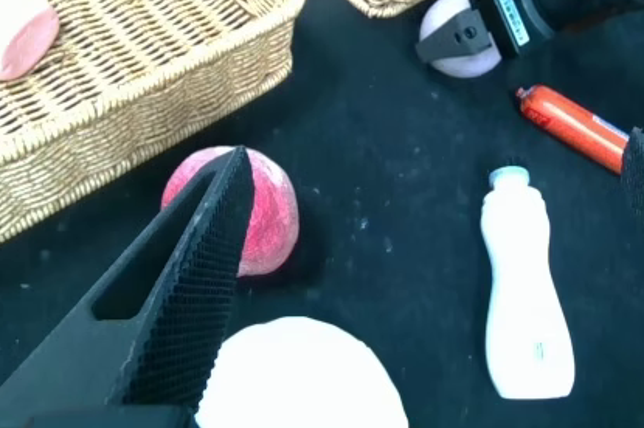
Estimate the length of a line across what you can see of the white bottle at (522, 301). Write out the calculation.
Actual size ~ 13.6 cm
Edge pixels: (506, 168), (535, 397)
Apparent size = sqrt((535 - 506)**2 + (397 - 168)**2) = 231 px
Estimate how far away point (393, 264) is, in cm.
30.0
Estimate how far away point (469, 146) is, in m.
0.36
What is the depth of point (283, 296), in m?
0.27
